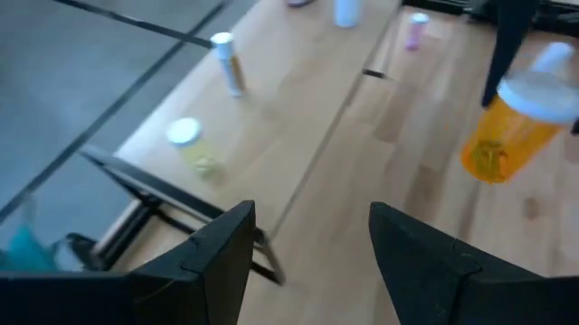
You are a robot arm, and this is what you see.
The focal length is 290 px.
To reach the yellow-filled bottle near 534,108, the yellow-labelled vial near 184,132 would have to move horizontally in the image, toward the right.
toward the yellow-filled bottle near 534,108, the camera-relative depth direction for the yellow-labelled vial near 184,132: closer
